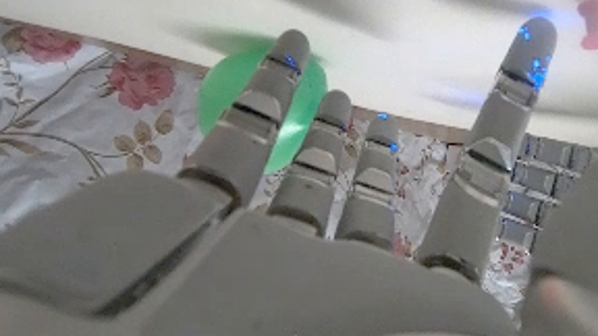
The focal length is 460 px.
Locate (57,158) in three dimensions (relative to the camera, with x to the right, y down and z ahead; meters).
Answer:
(-0.223, -0.011, 0.514)

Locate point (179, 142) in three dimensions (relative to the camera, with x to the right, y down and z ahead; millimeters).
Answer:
(-123, -28, 552)

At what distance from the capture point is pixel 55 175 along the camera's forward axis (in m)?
0.513

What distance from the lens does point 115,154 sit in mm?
530

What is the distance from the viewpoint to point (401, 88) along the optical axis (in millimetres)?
318

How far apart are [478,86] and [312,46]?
4.01 inches

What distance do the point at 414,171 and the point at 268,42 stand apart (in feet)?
1.624

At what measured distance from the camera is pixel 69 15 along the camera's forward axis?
1.034 ft

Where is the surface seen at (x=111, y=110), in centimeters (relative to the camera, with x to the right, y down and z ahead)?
(-18.3, -5.6, 53.0)

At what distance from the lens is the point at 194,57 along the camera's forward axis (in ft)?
1.182

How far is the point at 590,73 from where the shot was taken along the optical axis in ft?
0.636

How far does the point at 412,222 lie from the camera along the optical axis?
2.324 ft

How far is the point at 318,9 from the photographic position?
19.8cm

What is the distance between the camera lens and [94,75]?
52.7 cm
